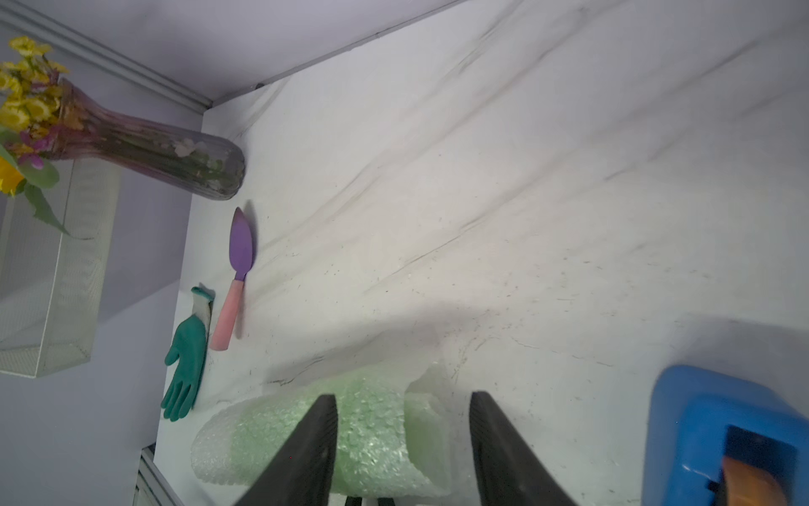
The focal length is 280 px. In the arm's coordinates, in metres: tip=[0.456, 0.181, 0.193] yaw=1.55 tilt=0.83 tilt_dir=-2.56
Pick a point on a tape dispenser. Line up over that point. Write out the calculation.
Tape dispenser: pixel (700, 416)
Where the gripper would land: (511, 348)
Offset right in the image ~ 0.100 m
Offset up in the image ~ -0.020 m
Image right, in the arm's axes = (cos(yaw), sin(yaw)) = (cos(1.55), sin(1.55)) = (0.021, 1.000)
Image up, in the arm's axes = (-sin(yaw), cos(yaw)) = (-1.000, 0.021)
Move = offset right * image right + offset up * image up = 0.100 * (0.021, 1.000) + (-0.020) * (-1.000, 0.021) = (0.022, 0.100) m
New position = tip + move = (0.456, 0.181) + (0.022, 0.100) = (0.478, 0.281) m
Length of the move = sqrt(0.022**2 + 0.100**2) = 0.102 m
Lined up before moving (within 0.02 m)? 0.102 >= 0.02, so no
